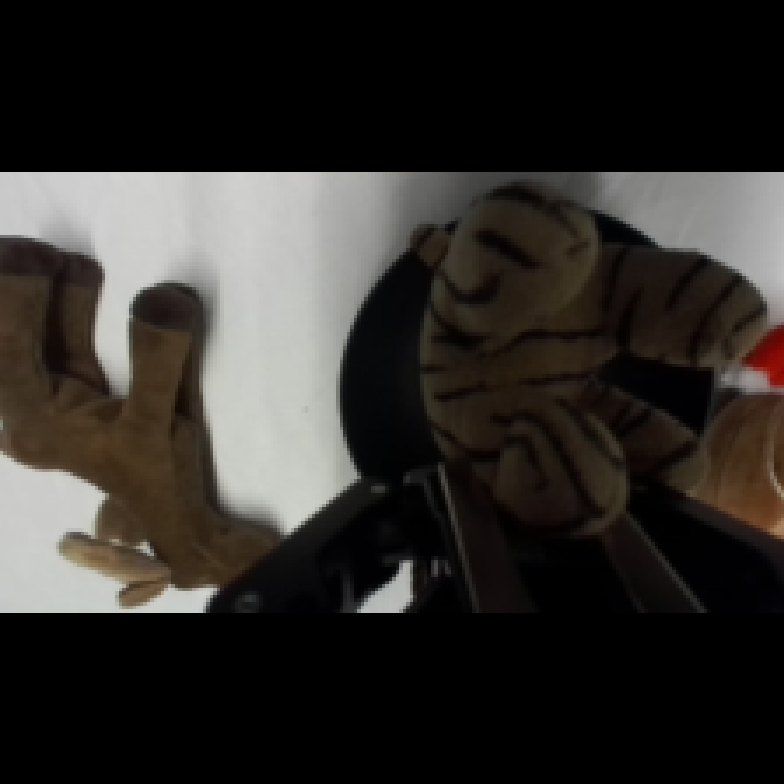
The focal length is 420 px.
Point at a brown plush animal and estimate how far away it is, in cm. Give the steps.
Pixel: (148, 453)
Opposite edges: (57, 250), (169, 581)
Span in pixels = √((169 − 57)² + (581 − 250)²) = 349 px
Physical span ≈ 19.1 cm
Distance from the camera = focal length × physical span ÷ span in pixels = 420 × 19.1 ÷ 349 = 23.0 cm
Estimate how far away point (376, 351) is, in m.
0.216
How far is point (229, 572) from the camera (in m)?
0.254
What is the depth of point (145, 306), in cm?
21.2
